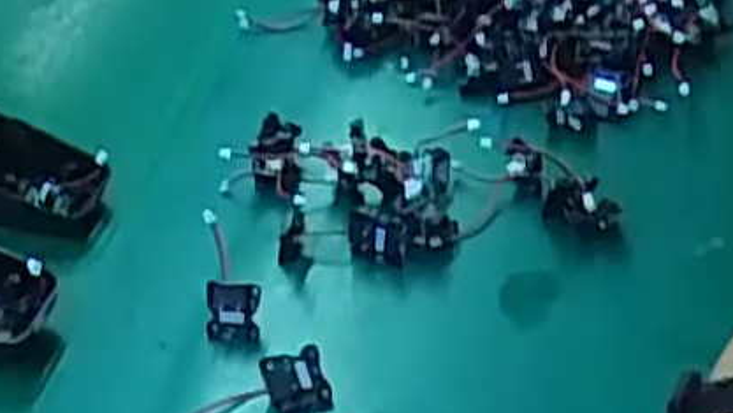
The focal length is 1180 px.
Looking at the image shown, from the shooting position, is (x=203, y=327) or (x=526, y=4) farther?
(x=526, y=4)

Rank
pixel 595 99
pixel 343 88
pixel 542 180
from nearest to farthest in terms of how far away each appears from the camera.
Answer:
pixel 542 180 → pixel 595 99 → pixel 343 88

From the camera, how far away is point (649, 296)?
0.478 meters

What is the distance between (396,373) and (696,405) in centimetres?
15.8

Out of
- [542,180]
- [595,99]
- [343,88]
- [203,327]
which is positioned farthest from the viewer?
[343,88]

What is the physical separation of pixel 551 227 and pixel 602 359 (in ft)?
0.246

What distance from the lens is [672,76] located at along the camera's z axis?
0.579 metres

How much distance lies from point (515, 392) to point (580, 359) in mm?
30

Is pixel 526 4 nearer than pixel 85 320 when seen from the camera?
No

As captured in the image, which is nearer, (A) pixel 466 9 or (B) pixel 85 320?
(B) pixel 85 320

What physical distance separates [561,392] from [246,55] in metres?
0.325

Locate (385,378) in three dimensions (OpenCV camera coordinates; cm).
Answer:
(0.7, 6.6, 45.3)

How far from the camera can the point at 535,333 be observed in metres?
0.473

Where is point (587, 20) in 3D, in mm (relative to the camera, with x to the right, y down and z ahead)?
(113, -95, 604)

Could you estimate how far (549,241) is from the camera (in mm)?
509

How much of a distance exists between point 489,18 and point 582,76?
0.226ft

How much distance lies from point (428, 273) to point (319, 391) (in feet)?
0.294

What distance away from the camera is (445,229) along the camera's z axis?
50.9 centimetres

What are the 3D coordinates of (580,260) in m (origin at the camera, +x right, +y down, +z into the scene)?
(0.090, 0.023, 0.500)

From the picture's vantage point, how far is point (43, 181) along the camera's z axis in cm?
55.7

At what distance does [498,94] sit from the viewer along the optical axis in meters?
0.597

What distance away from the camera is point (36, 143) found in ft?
1.853

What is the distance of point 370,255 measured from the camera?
0.508 metres
